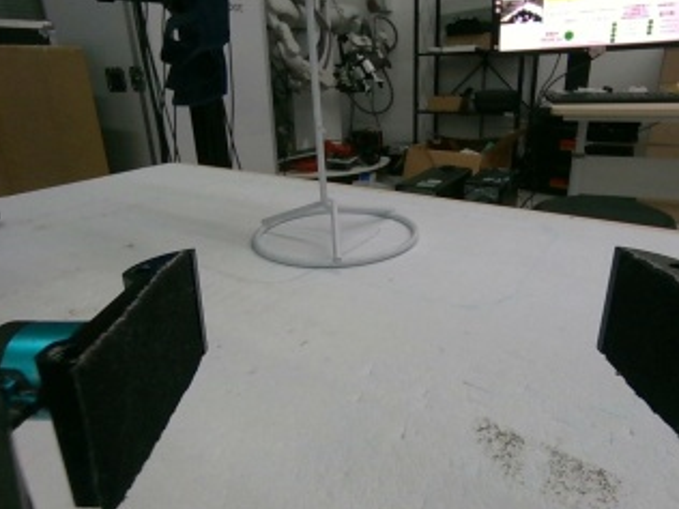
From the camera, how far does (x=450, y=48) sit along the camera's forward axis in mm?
2895

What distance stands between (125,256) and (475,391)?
290mm

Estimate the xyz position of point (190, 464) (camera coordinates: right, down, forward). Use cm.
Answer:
(-5.5, 7.8, 17.3)

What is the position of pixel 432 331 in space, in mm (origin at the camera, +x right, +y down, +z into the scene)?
(50, 41, 248)

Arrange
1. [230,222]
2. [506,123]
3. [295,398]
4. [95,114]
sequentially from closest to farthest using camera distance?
1. [295,398]
2. [230,222]
3. [95,114]
4. [506,123]

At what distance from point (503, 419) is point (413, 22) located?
3610 mm

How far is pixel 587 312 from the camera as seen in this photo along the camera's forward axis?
0.259 m

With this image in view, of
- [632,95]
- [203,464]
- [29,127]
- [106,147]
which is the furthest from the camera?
[106,147]

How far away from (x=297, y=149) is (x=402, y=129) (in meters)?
0.827

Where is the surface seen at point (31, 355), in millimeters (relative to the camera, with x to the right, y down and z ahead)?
(-46, 15, 70)

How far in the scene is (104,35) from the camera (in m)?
2.235

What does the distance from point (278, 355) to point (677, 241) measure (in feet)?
1.030

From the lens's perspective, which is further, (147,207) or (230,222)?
(147,207)

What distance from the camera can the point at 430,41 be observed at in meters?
3.318

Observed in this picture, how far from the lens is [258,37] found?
2608mm

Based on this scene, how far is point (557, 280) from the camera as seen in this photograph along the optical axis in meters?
0.296

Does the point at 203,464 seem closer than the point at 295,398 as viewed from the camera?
Yes

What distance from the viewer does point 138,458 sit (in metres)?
0.078

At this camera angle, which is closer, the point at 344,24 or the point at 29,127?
the point at 29,127

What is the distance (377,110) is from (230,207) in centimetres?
333.6

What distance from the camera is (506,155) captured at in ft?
8.723

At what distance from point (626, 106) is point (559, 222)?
1.133m

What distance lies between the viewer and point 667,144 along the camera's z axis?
7.346 feet
